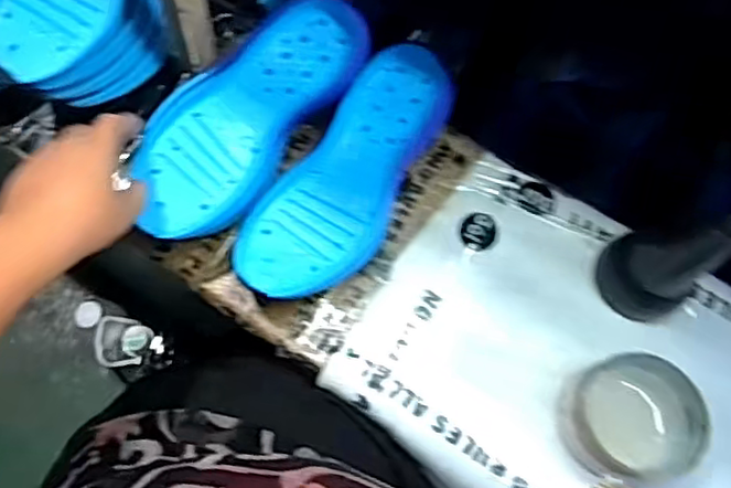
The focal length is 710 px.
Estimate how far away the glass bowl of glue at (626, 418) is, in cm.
50.6
